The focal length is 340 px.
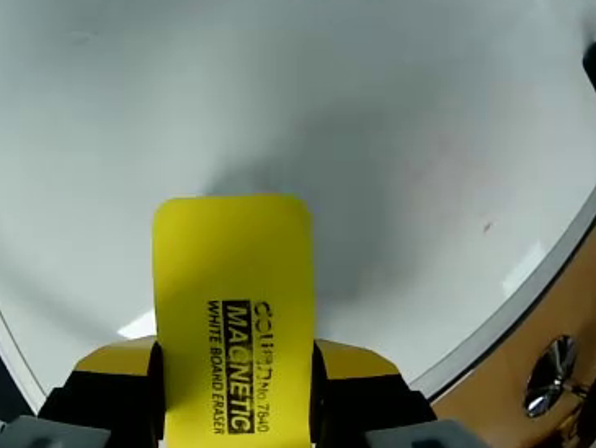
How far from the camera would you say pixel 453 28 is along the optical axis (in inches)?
7.09

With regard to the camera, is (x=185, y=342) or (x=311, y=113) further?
(x=311, y=113)

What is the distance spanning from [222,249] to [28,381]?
6.29 inches

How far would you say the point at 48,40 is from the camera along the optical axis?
0.465ft

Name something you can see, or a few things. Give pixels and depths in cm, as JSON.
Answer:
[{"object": "eraser", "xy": [232, 332], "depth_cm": 9.2}]

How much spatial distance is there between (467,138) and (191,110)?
0.152 metres

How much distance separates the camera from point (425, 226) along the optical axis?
17.2cm

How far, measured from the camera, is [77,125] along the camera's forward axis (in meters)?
0.145

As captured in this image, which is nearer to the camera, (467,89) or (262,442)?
(262,442)

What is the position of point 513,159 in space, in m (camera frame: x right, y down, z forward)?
(0.138, -0.036, 0.183)

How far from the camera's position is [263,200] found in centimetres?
9.9

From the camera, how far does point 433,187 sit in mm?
173

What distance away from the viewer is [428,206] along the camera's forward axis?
172 mm

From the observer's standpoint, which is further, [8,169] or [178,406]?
[8,169]

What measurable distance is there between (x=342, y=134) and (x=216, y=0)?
0.336 ft

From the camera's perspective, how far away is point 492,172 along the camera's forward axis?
0.180 metres

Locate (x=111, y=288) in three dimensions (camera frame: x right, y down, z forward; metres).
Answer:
(-0.088, 0.033, 0.147)

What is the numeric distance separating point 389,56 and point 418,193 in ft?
0.252
